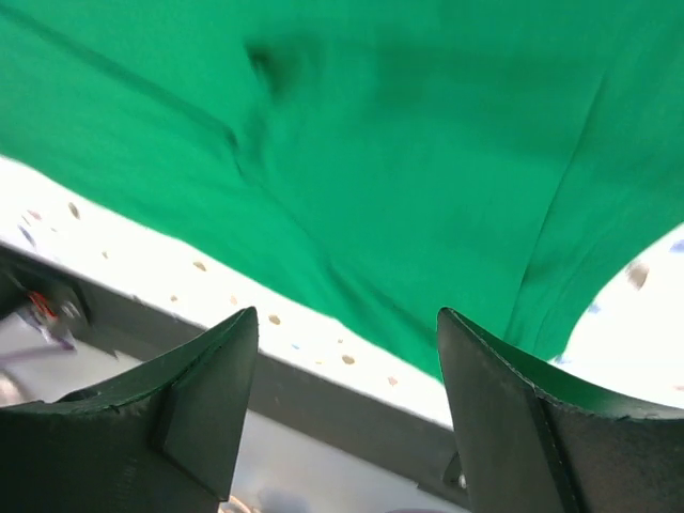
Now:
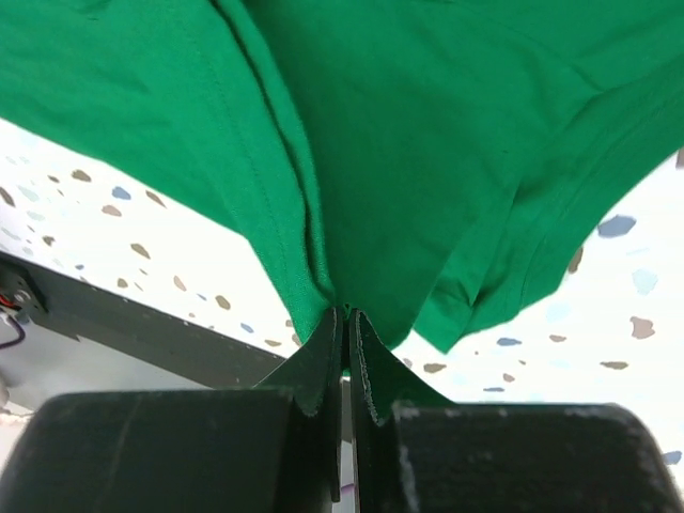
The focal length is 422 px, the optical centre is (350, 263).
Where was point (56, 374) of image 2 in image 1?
hidden
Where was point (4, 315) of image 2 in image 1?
[45, 332]
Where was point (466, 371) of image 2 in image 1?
hidden
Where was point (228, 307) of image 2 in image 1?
[277, 322]
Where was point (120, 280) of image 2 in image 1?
[172, 297]
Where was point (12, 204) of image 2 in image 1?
[78, 221]
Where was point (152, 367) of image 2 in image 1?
hidden
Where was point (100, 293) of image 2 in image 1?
[150, 312]
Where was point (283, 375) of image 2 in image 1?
on the gripper
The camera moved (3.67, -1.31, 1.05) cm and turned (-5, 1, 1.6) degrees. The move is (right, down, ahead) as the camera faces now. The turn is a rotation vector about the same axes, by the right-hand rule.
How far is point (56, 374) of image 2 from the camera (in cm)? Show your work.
Same point in image 1: hidden, so can't triangulate
Depth: about 63.1 cm
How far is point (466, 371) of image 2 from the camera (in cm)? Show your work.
Same point in image 1: hidden, so can't triangulate
Depth: about 30.5 cm
